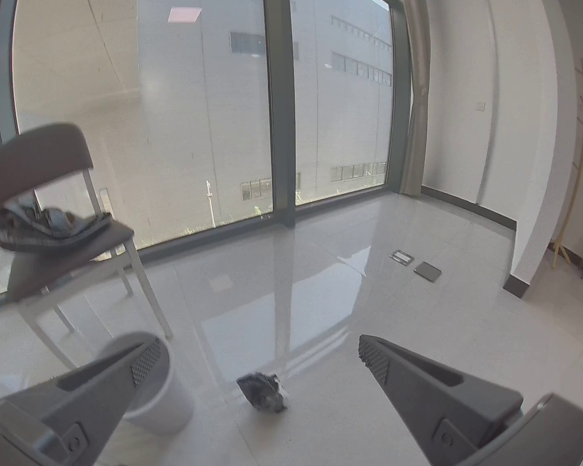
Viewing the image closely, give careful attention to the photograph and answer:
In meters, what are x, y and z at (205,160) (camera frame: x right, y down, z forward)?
(-0.490, -0.423, 1.106)

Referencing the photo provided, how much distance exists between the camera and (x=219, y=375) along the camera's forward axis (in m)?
0.555

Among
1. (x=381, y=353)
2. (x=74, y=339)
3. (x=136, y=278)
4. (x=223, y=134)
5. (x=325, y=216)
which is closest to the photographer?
(x=381, y=353)

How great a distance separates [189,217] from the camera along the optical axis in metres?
1.177

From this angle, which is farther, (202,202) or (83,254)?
(202,202)

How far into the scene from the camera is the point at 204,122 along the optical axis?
40.02 inches

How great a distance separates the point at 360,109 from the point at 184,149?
1.513m

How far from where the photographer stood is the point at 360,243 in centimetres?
127.2

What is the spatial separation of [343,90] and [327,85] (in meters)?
0.190

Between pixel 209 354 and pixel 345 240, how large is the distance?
0.993m

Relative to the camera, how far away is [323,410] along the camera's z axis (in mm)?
481

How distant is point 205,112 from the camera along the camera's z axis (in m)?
0.997

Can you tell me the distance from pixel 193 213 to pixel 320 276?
0.824 meters

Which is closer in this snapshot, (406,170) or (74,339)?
(74,339)

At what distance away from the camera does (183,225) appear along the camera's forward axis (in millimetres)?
1172

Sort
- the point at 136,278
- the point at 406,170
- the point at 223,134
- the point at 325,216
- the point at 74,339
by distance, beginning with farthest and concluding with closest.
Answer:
1. the point at 406,170
2. the point at 325,216
3. the point at 223,134
4. the point at 136,278
5. the point at 74,339

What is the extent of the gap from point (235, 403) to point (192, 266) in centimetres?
73.3

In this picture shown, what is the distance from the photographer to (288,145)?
121.0 cm

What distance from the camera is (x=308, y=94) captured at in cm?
131.6

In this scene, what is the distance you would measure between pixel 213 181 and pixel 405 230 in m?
1.348

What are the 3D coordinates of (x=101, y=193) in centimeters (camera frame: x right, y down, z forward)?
(-97.7, -21.3, 81.1)

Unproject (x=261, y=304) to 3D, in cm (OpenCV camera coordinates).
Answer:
(-12.0, 29.5, 83.3)

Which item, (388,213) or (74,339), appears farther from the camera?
(388,213)
